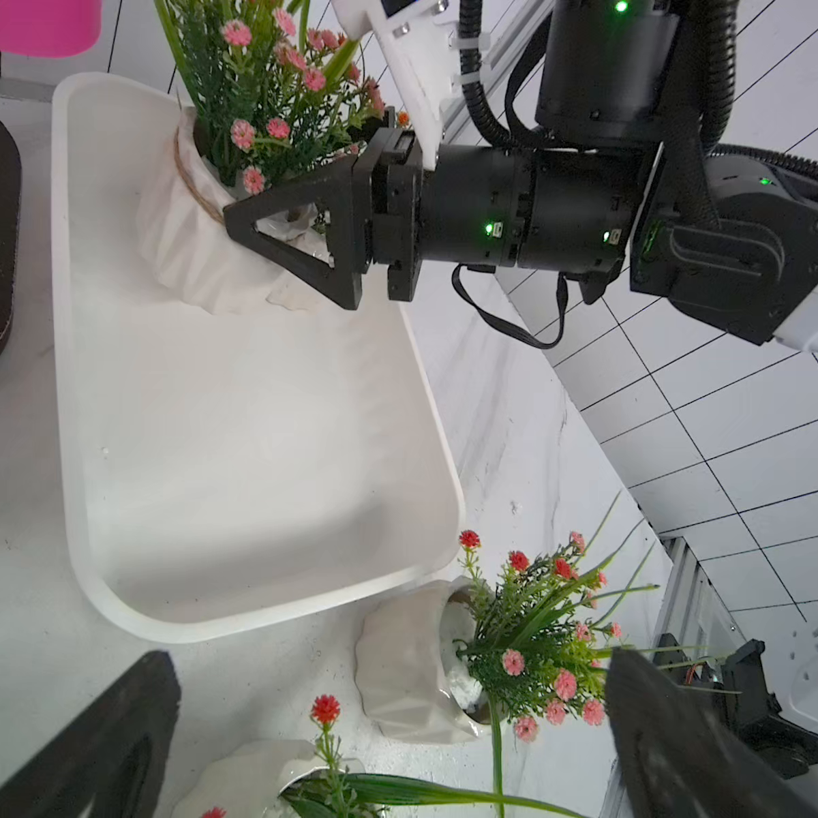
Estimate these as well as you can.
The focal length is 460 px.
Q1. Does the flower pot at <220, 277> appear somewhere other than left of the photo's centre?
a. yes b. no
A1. b.

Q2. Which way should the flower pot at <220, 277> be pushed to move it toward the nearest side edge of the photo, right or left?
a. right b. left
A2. b.

